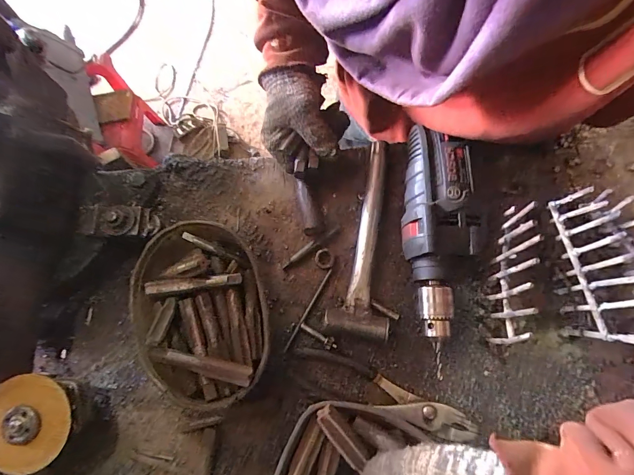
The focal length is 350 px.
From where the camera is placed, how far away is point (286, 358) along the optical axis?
15.54 inches

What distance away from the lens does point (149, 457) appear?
36.7cm

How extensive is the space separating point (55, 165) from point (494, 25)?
0.407 meters

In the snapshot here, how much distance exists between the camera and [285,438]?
376 mm

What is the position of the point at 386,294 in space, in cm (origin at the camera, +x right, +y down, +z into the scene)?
(8.4, 6.8, 42.0)

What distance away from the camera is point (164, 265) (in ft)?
1.314

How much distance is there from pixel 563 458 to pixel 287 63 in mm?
413

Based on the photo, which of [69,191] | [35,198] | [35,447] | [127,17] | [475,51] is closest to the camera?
[475,51]

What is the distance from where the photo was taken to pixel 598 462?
187 mm

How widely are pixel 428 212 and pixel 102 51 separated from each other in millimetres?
1410

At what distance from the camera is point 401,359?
1.285ft

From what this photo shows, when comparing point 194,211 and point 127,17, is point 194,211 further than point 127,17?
No

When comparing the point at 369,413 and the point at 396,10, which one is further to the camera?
the point at 369,413

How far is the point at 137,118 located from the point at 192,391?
1241mm

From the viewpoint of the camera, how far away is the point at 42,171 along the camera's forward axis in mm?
344

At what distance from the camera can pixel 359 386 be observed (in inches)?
15.06

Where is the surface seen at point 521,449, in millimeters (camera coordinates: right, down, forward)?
(126, 130, 215)

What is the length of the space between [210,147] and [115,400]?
3.834 feet

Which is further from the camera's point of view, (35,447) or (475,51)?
(35,447)

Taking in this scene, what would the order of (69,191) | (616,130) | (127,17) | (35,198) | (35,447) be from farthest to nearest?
(127,17), (616,130), (69,191), (35,198), (35,447)

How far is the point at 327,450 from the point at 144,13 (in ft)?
6.043

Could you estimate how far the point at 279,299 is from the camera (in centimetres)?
41.9

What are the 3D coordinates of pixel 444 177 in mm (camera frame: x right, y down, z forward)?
(138, -65, 378)
